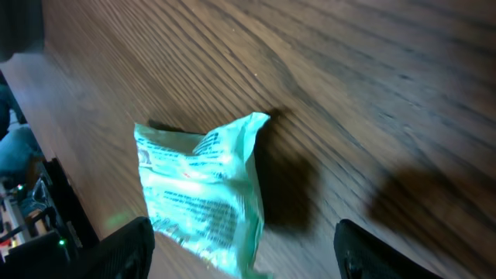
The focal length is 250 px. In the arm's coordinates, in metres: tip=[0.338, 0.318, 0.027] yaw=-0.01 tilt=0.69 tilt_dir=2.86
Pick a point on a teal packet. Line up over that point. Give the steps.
Teal packet: at (197, 167)
Where the gripper would land: (292, 195)
Offset right in the picture ≈ -0.042 m
Offset up in the picture ≈ 0.011 m
Picture right, in the arm's axes = (cos(yaw), sin(yaw)) = (cos(-0.01), sin(-0.01)) = (1.000, -0.010)
Picture up, in the arm's axes = (-sin(yaw), cos(yaw)) = (0.010, 1.000)
Move = offset right × picture right + offset up × picture up = -0.042 × (1.000, -0.010) + 0.011 × (0.010, 1.000) = (-0.042, 0.011) m
Goal = tip + move = (0.338, 0.318) + (-0.042, 0.011) = (0.296, 0.329) m
Length of the move = √((-0.042)² + 0.011²) = 0.043 m
Lined up to begin with (within 0.02 m)? 0.043 ≥ 0.02, so no
